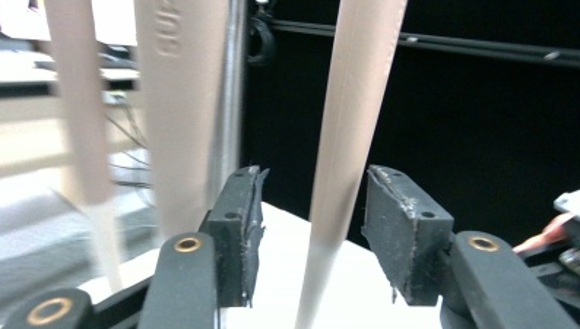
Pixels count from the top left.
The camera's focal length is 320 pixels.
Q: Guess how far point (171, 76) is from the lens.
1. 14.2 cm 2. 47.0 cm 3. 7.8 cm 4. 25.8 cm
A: 3.
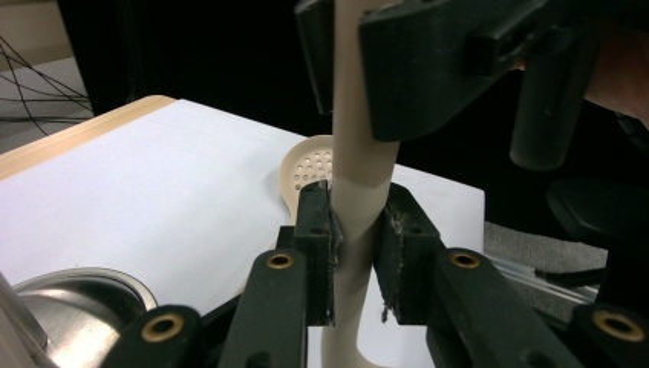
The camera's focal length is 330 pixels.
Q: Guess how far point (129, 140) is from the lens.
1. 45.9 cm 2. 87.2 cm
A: 1.
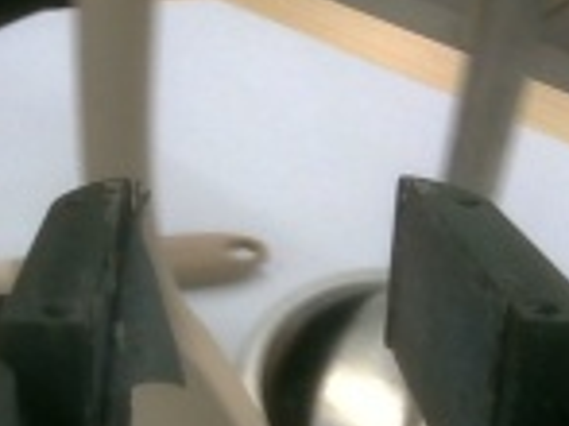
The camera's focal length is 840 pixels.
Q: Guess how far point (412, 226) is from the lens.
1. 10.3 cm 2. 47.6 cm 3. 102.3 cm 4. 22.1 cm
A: 1.
